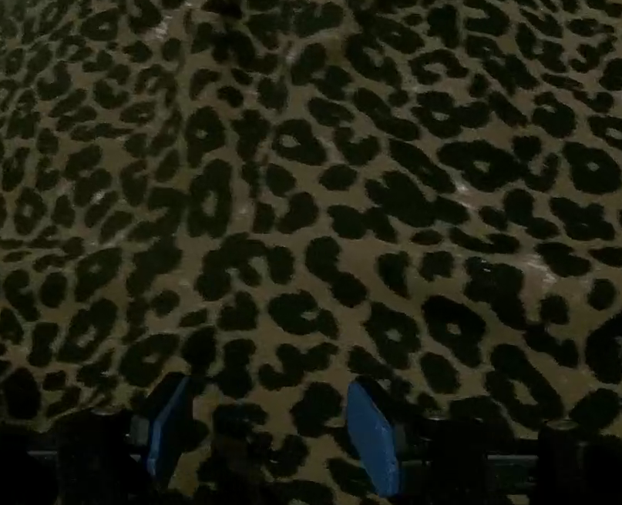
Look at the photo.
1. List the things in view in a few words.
Leopard-print fabric, gripper with blue-padded fingers
2. How far is the spot at (435, 293) from me, looking through this camera, in centimeters? Tell me briefly.
Around 19.9 centimetres.
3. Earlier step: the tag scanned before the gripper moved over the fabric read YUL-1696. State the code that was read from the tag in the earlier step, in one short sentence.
The tag read YUL-1696.
4. farther from camera: the spot at (595, 299) or the spot at (50, 55)? Tell me briefly.
The spot at (50, 55) is further away.
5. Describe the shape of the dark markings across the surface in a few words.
Irregular spots and broken rings
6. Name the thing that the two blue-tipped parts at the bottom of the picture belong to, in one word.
Gripper
7. Please tell me the depth of the leopard-print garment @ (324, 132) as seen from the camera. In centimeters, please. Tell me briefly.
Roughly 23.4 centimetres from the viewpoint.
8. Are the camera and the spot at (304, 366) separated by more than 32 centimetres?
no
